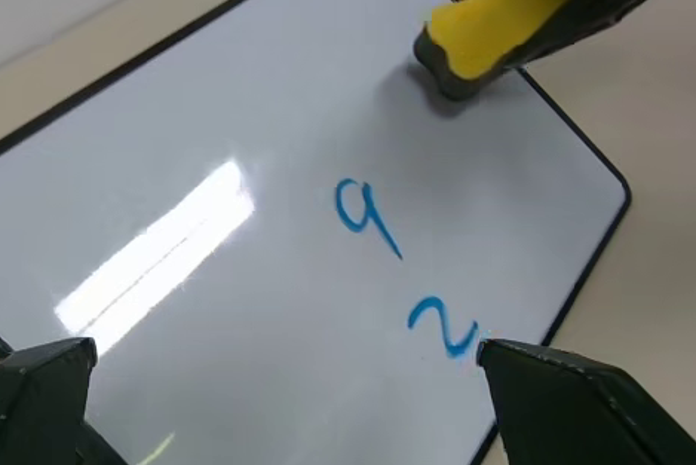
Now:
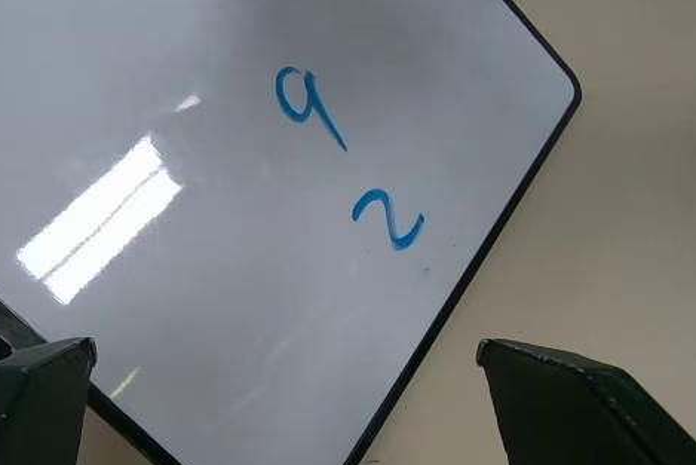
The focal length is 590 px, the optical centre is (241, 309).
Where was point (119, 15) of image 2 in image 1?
[191, 135]
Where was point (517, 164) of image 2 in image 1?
[569, 268]
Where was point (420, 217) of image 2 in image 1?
[474, 324]
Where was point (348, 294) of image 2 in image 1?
[403, 403]
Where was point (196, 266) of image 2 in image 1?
[258, 375]
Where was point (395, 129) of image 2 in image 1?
[449, 237]
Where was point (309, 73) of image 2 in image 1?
[366, 184]
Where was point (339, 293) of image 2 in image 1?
[394, 401]
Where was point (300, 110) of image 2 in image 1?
[357, 220]
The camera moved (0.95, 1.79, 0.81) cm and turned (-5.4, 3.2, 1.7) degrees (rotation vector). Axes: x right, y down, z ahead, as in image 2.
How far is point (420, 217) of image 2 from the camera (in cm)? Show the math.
Same point in image 1: (474, 324)
Lens distortion: small
With the camera's turn undone = (474, 324) rotated by (5.4, -3.2, -1.7) degrees = (437, 262)
Shift in y = 262 - 217 = 45 px
Pixels from centre = 262 - 309 = -47 px
Depth = (focal length * move down - pixels from centre * move ahead) / shift = (590 * 1.79 - (-47) * 0.81) / 45 = (1056.1 - (-38.07)) / 45 = 1094.17 / 45 = 24.3 cm
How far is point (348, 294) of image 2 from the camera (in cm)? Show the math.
Same point in image 1: (403, 403)
Lens distortion: small
With the camera's turn undone = (403, 403) rotated by (5.4, -3.2, -1.7) degrees = (368, 342)
Shift in y = 342 - 294 = 48 px
Pixels from centre = 342 - 309 = 33 px
Depth = (focal length * move down - pixels from centre * move ahead) / shift = (590 * 1.79 - 33 * 0.81) / 48 = (1056.1 - 26.73) / 48 = 1029.37 / 48 = 21.4 cm
